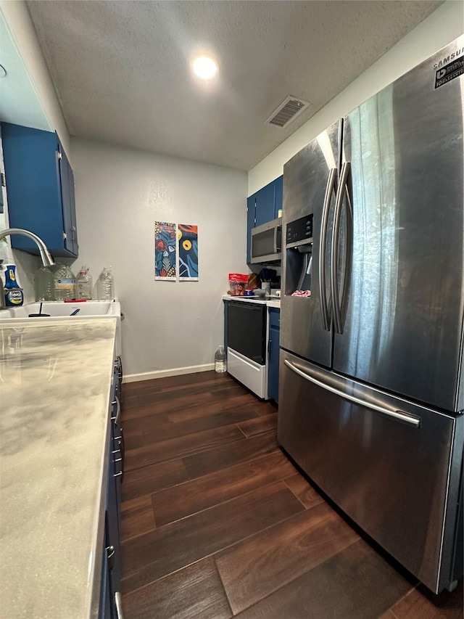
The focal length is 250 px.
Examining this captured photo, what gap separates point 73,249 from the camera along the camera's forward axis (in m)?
2.16

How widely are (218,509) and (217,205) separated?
2841mm

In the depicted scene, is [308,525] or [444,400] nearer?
[444,400]

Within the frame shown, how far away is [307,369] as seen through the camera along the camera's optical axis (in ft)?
4.30

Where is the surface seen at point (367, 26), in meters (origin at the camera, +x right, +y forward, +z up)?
(0.76, 1.39, 1.58)

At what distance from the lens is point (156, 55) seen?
5.05 feet

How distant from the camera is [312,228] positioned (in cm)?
129

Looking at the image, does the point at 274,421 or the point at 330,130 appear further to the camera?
the point at 274,421

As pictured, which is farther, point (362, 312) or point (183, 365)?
point (183, 365)

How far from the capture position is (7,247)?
1.62 metres

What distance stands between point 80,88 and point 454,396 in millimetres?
2786

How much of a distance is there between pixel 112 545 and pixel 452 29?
244 centimetres

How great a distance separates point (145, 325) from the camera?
2.77 meters

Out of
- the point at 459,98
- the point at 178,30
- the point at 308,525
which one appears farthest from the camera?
the point at 178,30

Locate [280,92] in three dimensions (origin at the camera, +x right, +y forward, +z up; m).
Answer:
(0.36, 1.85, 1.61)

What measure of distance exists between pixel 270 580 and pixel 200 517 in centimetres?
38

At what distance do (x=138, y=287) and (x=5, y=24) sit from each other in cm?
192

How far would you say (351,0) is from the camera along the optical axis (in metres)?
1.25

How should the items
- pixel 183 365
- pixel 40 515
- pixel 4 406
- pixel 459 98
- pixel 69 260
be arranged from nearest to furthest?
pixel 40 515, pixel 4 406, pixel 459 98, pixel 69 260, pixel 183 365

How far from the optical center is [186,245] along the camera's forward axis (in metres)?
2.86

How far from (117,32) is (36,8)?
1.24 ft

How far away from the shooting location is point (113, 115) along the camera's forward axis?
207 centimetres

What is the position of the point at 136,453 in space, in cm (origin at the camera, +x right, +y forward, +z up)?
(-61, 158, -92)
